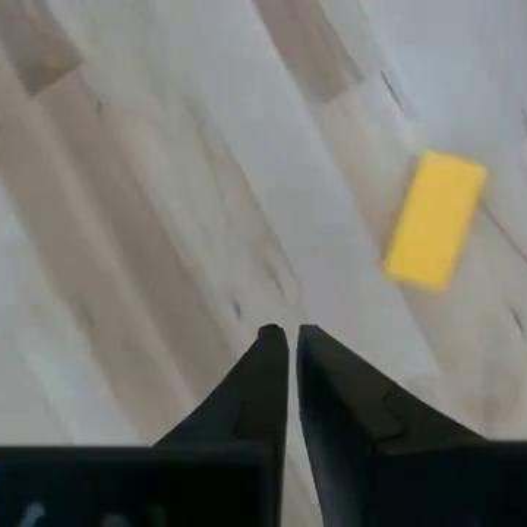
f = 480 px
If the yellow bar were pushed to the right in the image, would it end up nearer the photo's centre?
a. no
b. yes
a.
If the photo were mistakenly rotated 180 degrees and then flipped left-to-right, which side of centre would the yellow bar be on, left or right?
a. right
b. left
a.
